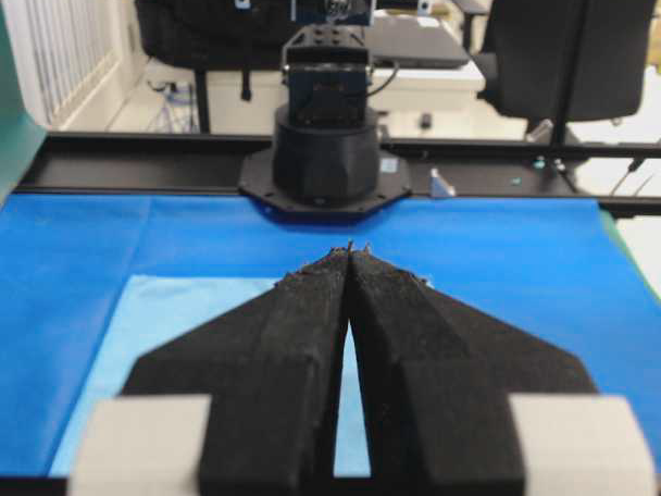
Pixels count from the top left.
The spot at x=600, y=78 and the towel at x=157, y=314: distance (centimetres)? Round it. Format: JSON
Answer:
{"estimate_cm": 147}
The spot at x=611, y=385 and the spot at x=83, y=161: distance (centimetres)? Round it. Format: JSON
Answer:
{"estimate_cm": 69}
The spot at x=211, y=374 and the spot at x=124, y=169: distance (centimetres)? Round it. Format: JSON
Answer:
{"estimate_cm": 85}
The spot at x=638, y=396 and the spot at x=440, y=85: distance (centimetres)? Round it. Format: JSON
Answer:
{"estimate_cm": 107}
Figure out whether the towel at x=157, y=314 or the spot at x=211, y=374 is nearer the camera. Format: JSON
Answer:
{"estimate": "spot at x=211, y=374"}
